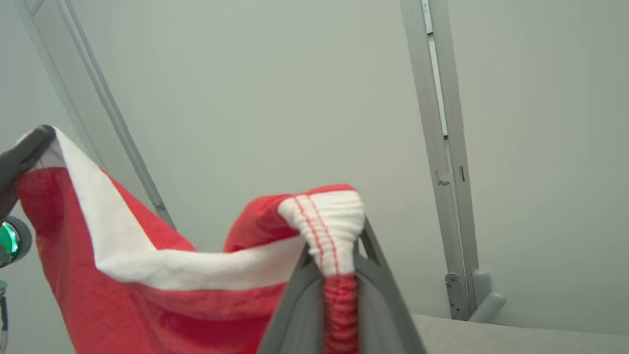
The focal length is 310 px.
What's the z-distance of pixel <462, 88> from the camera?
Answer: 23.2 in
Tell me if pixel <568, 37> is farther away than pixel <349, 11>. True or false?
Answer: false
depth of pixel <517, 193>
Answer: 23.6 in
